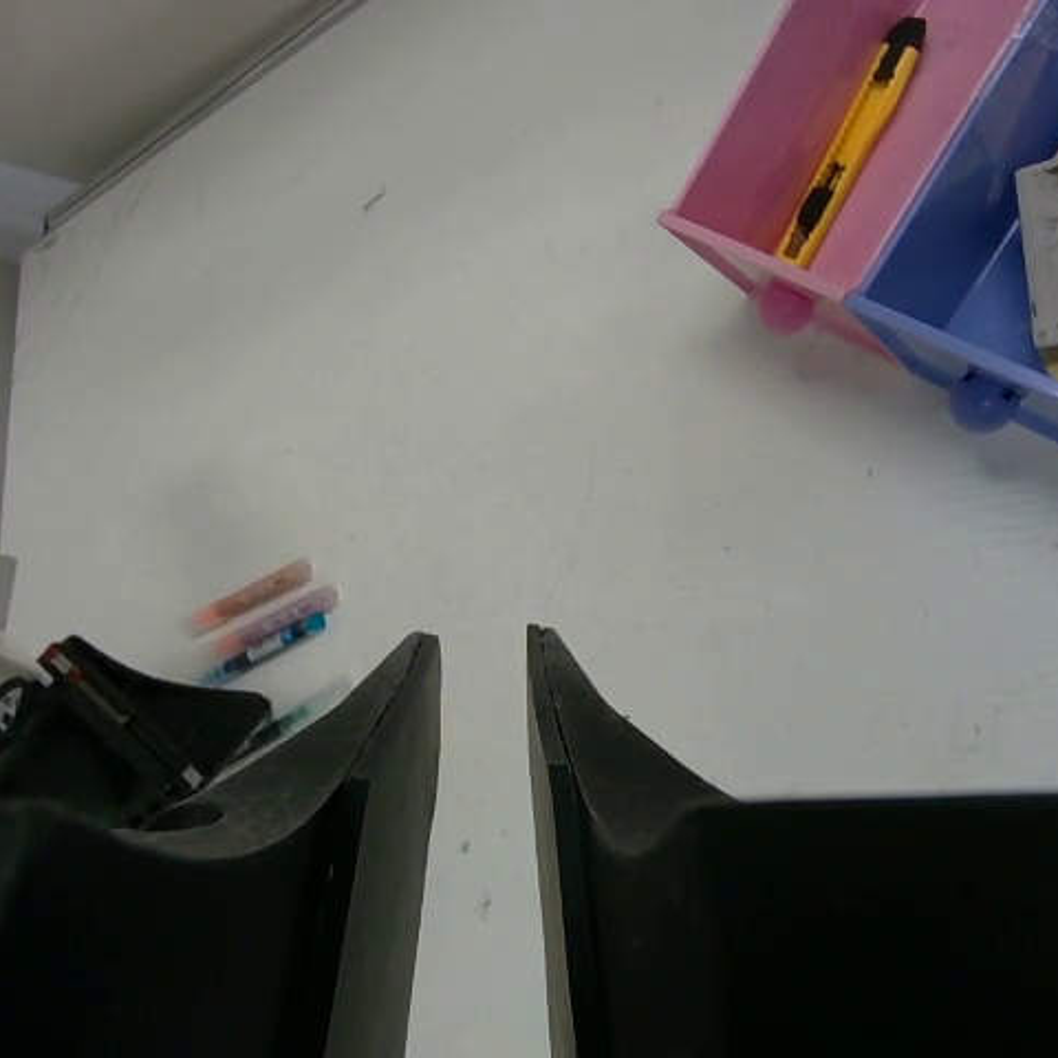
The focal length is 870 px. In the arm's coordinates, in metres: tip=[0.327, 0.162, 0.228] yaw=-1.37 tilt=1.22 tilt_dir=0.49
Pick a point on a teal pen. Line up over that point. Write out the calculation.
Teal pen: at (316, 622)
Going straight down, the gripper lands at: (860, 694)
Gap right in the picture: about -0.281 m
Gap up in the picture: about 0.052 m
Picture right, in the arm's axes = (cos(yaw), sin(yaw)) = (cos(-1.37), sin(-1.37)) = (0.199, -0.980)
Picture up, in the arm's axes = (-sin(yaw), cos(yaw)) = (0.980, 0.199)
Move = gap right * picture right + gap up * picture up = -0.281 * (0.199, -0.980) + 0.052 * (0.980, 0.199) = (-0.005, 0.286) m
Target = tip + move = (0.327, 0.162) + (-0.005, 0.286) = (0.322, 0.448) m
Length of the move = sqrt((-0.005)^2 + 0.286^2) = 0.286 m
Lined up already (within 0.02 m)? 0.286 >= 0.02, so no
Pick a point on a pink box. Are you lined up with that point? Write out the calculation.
Pink box: at (732, 214)
Going straight down, the gripper lands at: (860, 694)
Gap right in the picture: about -0.010 m
Gap up in the picture: about 0.166 m
Picture right, in the arm's axes = (cos(yaw), sin(yaw)) = (cos(-1.37), sin(-1.37)) = (0.199, -0.980)
Picture up, in the arm's axes = (-sin(yaw), cos(yaw)) = (0.980, 0.199)
Move = gap right * picture right + gap up * picture up = -0.010 * (0.199, -0.980) + 0.166 * (0.980, 0.199) = (0.161, 0.043) m
Target = tip + move = (0.327, 0.162) + (0.161, 0.043) = (0.488, 0.205) m
Length of the move = sqrt(0.161^2 + 0.043^2) = 0.167 m
Lined up (within 0.02 m)? 0.167 >= 0.02, so no
